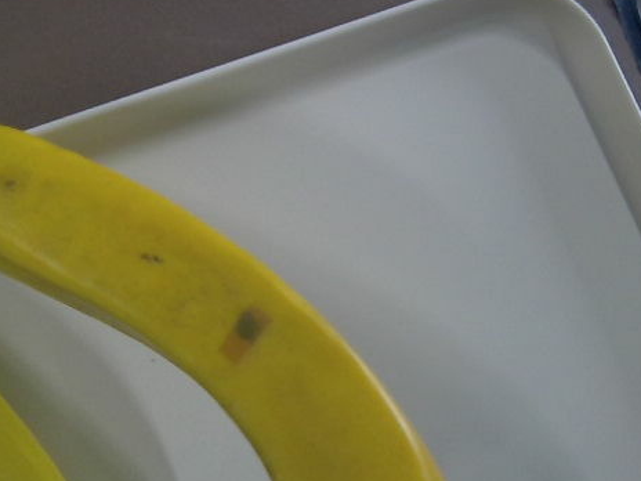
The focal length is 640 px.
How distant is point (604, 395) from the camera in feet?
0.67

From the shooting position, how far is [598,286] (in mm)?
210

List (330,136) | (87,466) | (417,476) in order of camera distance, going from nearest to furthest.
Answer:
1. (417,476)
2. (87,466)
3. (330,136)

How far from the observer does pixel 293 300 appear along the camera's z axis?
132mm

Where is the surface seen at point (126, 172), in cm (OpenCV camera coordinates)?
(-6.0, -2.1, 20.0)

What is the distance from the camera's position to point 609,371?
206 millimetres

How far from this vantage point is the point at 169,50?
0.21m

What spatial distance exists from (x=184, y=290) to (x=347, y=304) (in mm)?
77

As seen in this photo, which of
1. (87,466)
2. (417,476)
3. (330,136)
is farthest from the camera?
(330,136)

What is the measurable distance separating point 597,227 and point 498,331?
0.162 ft

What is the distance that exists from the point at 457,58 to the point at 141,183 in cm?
11.2

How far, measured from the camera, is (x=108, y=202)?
0.14 metres

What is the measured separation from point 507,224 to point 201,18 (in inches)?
4.78

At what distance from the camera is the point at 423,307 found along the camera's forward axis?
8.00 inches

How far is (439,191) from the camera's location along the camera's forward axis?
0.21 meters

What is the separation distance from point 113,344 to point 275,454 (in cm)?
8.7

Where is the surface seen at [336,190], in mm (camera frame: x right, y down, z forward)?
(5, -16, 206)

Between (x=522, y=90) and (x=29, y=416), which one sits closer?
(x=29, y=416)

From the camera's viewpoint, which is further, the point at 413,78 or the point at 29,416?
the point at 413,78

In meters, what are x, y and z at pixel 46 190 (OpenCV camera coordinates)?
(-0.061, -0.011, 0.143)

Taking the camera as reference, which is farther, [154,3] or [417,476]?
[154,3]

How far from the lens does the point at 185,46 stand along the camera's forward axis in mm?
210

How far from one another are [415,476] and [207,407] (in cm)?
8.9
